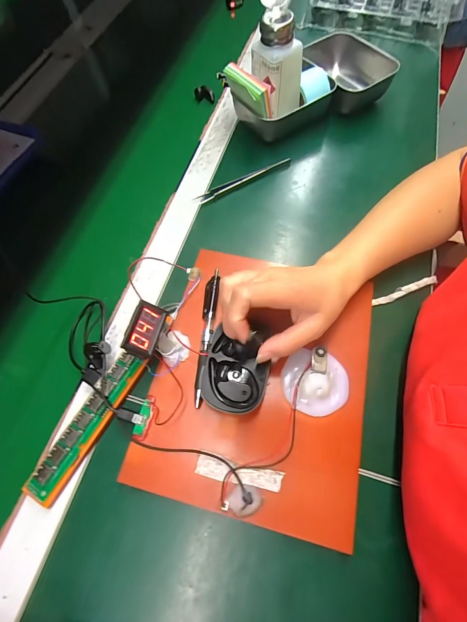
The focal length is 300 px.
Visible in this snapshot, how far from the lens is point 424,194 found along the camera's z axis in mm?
320

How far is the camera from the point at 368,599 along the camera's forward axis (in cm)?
23.5

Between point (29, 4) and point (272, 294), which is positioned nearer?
point (272, 294)

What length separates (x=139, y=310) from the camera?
27.2 centimetres

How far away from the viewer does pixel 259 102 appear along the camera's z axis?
37.5cm

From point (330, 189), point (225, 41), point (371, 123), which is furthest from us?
point (225, 41)

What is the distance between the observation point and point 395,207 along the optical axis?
0.324m

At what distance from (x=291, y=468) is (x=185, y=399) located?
4.50 inches

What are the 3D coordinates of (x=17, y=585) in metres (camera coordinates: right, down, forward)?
(-0.177, 0.225, 0.245)

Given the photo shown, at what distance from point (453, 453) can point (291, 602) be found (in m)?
0.173

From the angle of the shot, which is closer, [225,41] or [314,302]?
[314,302]

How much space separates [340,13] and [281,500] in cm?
78.2

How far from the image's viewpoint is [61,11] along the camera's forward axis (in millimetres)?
844

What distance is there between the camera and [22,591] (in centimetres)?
24.3

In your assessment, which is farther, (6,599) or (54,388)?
(54,388)

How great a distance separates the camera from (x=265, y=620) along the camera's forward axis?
0.233 m

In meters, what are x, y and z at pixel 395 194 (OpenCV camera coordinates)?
(0.182, -0.131, 0.336)

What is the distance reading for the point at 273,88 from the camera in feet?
1.246

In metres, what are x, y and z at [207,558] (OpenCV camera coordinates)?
(-0.022, 0.207, 0.250)

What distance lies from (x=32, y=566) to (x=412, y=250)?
0.462m

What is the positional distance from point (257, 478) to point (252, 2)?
85.0 centimetres

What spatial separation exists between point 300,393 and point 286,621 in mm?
171

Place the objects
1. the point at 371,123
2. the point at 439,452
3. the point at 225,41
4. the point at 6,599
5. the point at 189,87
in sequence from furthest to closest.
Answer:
the point at 189,87, the point at 225,41, the point at 371,123, the point at 6,599, the point at 439,452
